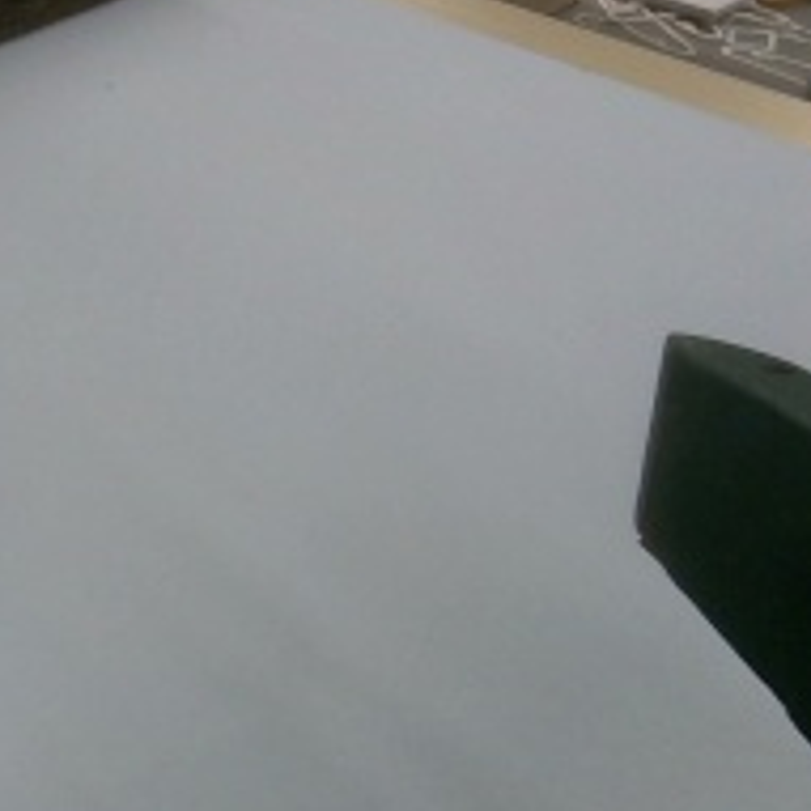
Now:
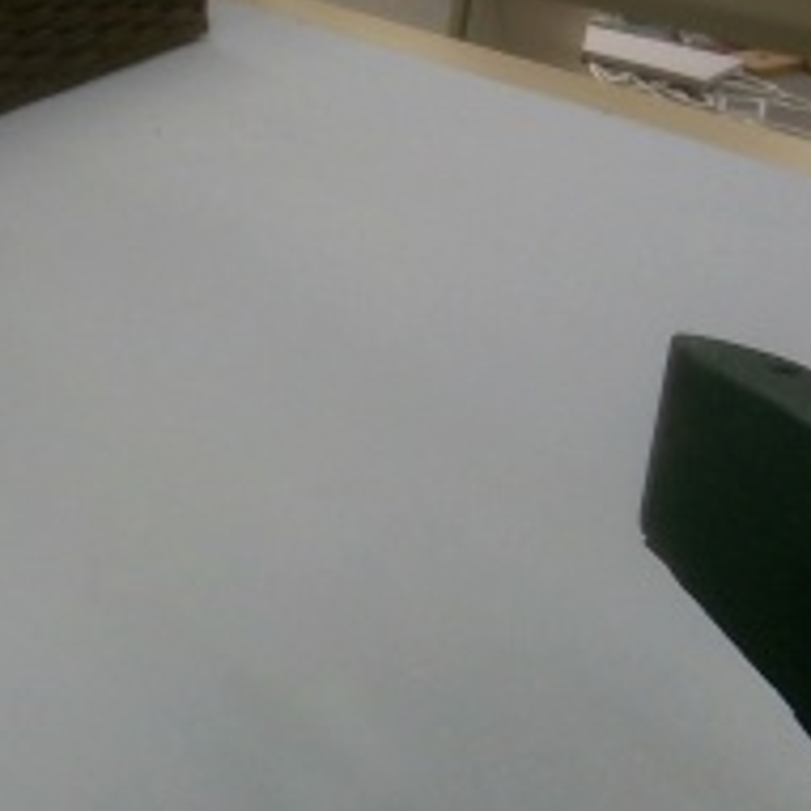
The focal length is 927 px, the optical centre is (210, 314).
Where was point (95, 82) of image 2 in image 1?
[49, 29]
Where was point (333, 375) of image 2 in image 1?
[266, 364]
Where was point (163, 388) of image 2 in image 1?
[87, 376]
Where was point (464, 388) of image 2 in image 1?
[403, 380]
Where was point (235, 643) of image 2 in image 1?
[135, 662]
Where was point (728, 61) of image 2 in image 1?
out of view
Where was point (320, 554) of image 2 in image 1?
[233, 564]
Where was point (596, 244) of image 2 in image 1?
[558, 218]
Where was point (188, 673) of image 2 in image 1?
[83, 695]
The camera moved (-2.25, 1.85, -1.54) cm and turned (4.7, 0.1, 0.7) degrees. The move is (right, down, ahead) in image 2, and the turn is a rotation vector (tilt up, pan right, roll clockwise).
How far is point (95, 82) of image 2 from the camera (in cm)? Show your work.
Same point in image 1: (49, 29)
Lens distortion: small
Corrected for the turn = (49, 29) rotated by (-4.7, -0.1, -0.7) degrees = (48, 112)
Parallax in x = 48 - 95 = -47 px
Pixels from centre = 48 - 210 = -162 px
Depth = (focal length × move right - pixels from centre × move ahead) / parallax = (927 × (-2.25) - (-162) × (-1.54)) / (-47) = (-2085.75 - 249.48) / (-47) = -2335.23 / (-47) = 49.7 cm
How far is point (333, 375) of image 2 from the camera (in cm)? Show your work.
Same point in image 1: (266, 364)
Lens distortion: small
Corrected for the turn = (266, 364) rotated by (-4.7, -0.1, -0.7) degrees = (266, 440)
Parallax in x = 266 - 333 = -67 px
Pixels from centre = 266 - 210 = 56 px
Depth = (focal length × move right - pixels from centre × move ahead) / parallax = (927 × (-2.25) - 56 × (-1.54)) / (-67) = (-2085.75 - (-86.24)) / (-67) = -1999.51 / (-67) = 29.8 cm
